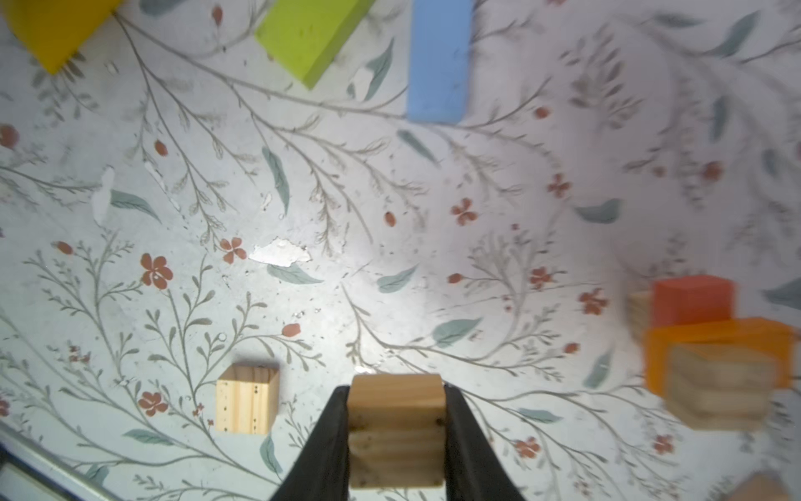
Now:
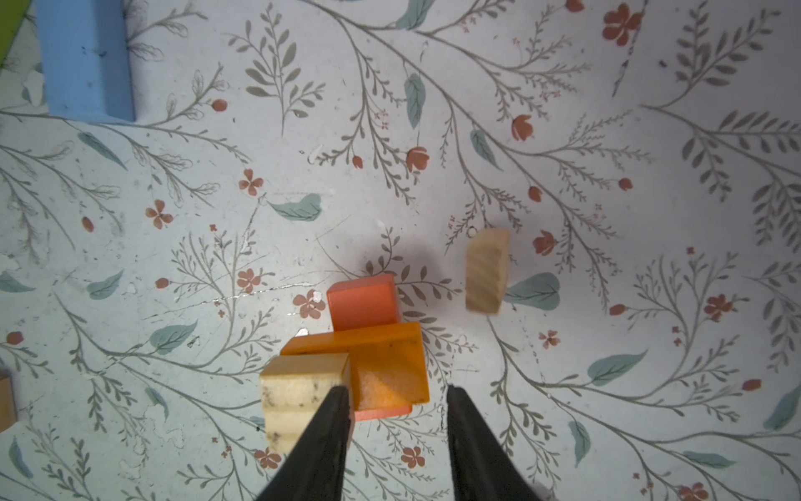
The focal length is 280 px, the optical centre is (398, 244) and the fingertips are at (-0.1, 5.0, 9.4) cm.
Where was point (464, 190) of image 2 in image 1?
[748, 201]
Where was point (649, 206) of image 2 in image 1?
out of view
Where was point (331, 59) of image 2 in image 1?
[651, 78]
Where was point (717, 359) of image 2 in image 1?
out of view
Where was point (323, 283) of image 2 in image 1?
[609, 282]
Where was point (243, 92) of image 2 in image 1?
[565, 102]
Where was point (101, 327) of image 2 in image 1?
[384, 320]
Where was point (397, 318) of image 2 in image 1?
[729, 314]
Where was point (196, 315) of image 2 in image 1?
[483, 309]
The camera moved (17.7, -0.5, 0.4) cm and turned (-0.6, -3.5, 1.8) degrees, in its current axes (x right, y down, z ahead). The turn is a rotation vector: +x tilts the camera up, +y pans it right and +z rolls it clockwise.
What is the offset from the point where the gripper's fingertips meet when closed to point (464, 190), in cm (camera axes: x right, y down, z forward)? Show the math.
Match in image 1: (748, 201)
Lens distortion: small
With the camera's turn undone = (748, 201) rotated by (0.6, 3.5, -1.8) degrees = (795, 182)
Shift in x = 795 - 464 = 331 px
Pixels from centre = 795 - 398 = 397 px
Depth = (focal length * move right - pixels from centre * move ahead) / shift = (280 * 17.7 - 397 * 0.4) / 331 = (4956 - 158.8) / 331 = 4797.2 / 331 = 14.5 cm
Right of the camera ≈ 3.4 cm
Down from the camera ≈ -2.6 cm
From the fingertips = (right, down, depth) - fingertips = (3.4, -2.6, 14.5) - (-0.1, 5.0, 9.4) = (3.5, -7.6, 5.1) cm
Would closing now pinch that exact spot? no
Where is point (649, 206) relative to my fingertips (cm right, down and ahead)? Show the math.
Match in image 1: out of view, so can't triangulate
Depth ≈ 14.2 cm
Right of the camera = (x - centre x) * depth / focal length = (649 - 398) * 14.2 / 280 = 12.7 cm
Down from the camera = (y - centre y) * depth / focal length = (206 - 244) * 14.2 / 280 = -1.9 cm
From the fingertips = (right, down, depth) - fingertips = (12.7, -1.9, 14.2) - (-0.1, 5.0, 9.4) = (12.8, -6.9, 4.8) cm
Would closing now pinch that exact spot? no
